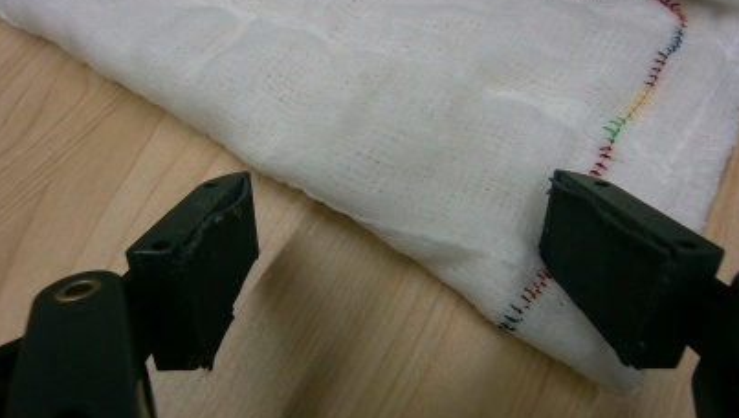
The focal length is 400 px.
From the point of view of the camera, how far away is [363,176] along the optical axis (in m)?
0.093

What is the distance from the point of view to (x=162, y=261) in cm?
6.3

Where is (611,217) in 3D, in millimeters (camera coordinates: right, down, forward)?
(44, 2, 72)

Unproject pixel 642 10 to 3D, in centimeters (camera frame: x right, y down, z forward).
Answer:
(8.0, -5.8, 11.4)

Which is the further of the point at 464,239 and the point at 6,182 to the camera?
the point at 6,182

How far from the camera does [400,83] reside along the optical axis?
0.100 metres

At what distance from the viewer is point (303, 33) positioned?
0.359ft

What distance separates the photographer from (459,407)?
0.091 meters

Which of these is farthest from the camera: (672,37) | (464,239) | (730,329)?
(672,37)

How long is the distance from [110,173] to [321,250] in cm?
7.1

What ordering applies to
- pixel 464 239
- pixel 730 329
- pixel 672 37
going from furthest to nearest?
pixel 672 37, pixel 464 239, pixel 730 329

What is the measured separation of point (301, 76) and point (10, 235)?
9.7 centimetres

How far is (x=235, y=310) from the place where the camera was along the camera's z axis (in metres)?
0.103

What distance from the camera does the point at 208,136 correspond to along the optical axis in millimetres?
124

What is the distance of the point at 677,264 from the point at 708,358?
0.048 ft

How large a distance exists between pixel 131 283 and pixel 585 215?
8.3 centimetres

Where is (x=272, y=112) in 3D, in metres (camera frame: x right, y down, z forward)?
(-0.025, -0.025, 0.101)

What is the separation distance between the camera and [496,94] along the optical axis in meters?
0.102

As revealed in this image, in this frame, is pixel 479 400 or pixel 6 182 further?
pixel 6 182

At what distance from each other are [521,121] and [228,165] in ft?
0.275

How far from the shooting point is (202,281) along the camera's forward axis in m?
0.070

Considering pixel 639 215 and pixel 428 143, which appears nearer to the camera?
pixel 639 215
